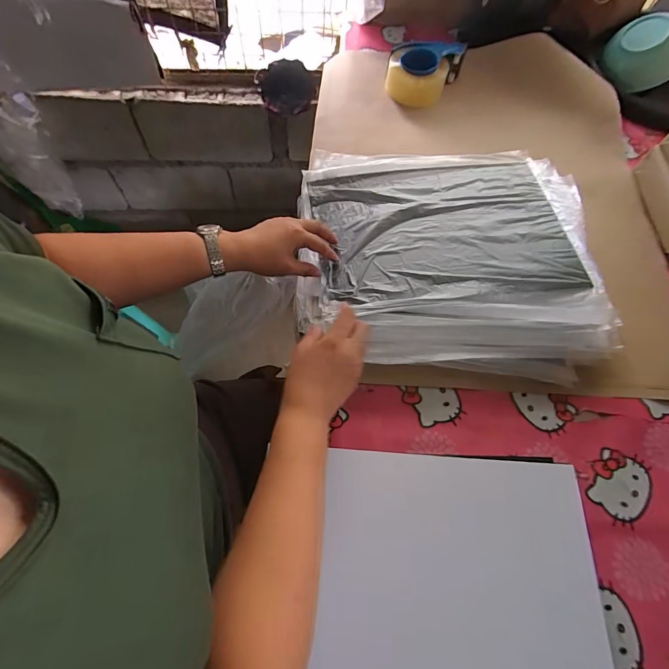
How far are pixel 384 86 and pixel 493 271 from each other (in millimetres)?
493

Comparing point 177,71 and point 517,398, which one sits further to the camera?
point 177,71

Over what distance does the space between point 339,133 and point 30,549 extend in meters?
0.78

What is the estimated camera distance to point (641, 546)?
0.45 meters

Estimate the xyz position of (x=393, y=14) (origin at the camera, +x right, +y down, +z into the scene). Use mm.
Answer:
(136, -729, 830)

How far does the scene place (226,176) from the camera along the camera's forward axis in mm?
1263

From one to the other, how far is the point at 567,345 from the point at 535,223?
195mm

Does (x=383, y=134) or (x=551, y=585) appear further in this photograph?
(x=383, y=134)

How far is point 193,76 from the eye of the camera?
1029 millimetres

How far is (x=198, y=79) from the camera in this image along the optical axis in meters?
1.04

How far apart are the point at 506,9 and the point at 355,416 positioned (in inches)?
36.52

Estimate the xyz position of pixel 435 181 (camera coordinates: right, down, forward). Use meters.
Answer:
(0.164, -0.249, 0.598)

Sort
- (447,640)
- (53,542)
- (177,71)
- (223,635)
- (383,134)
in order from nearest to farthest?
1. (53,542)
2. (223,635)
3. (447,640)
4. (383,134)
5. (177,71)

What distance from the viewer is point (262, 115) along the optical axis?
1.08 m

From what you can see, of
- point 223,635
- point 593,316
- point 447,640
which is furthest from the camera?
point 593,316

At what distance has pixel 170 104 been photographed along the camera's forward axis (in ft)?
3.44

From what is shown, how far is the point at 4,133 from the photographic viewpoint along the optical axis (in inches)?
36.73

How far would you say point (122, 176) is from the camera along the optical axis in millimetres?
1249

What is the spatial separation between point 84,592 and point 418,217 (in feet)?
1.79

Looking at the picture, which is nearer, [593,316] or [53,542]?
[53,542]

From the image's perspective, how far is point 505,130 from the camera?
0.74 metres

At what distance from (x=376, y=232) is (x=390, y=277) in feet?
0.26

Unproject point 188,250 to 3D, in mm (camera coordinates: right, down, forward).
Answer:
(-169, -98, 424)
